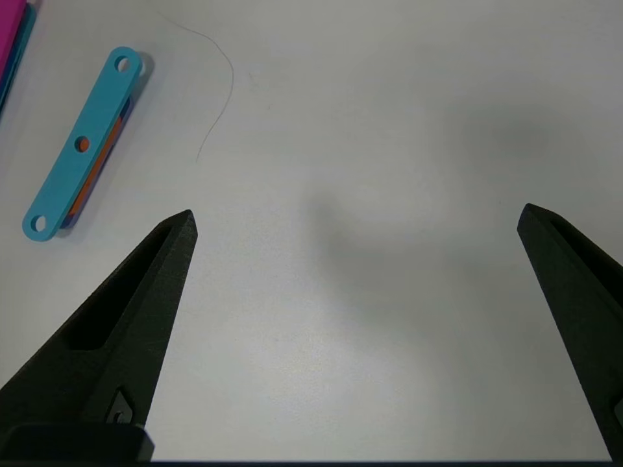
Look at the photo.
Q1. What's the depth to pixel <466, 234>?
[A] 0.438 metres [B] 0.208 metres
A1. [B]

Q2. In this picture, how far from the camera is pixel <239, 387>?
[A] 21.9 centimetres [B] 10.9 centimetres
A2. [A]

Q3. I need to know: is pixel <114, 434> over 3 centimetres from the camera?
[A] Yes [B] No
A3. [A]

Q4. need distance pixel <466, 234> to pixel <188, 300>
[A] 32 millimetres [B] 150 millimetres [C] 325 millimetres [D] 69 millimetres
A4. [B]

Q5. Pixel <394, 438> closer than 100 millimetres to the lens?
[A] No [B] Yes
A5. [A]

